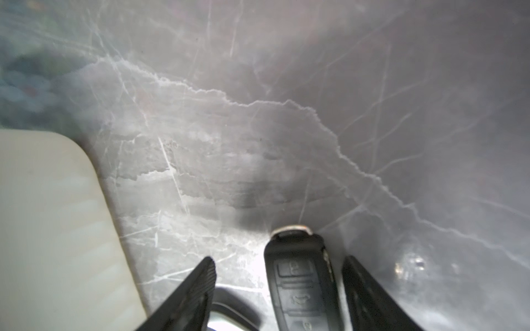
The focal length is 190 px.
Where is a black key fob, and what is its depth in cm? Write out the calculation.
Location: (302, 286)
Opposite edges: (269, 286), (333, 274)
Size in pixels = √((333 - 269)² + (286 - 274)²) = 65 px
Actual size ≈ 3.0 cm
Depth = focal length × actual size / size in pixels = 190 × 3.0 / 65 = 8.8 cm
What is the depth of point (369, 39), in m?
0.08
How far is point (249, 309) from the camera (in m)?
0.12
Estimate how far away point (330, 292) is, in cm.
8.3
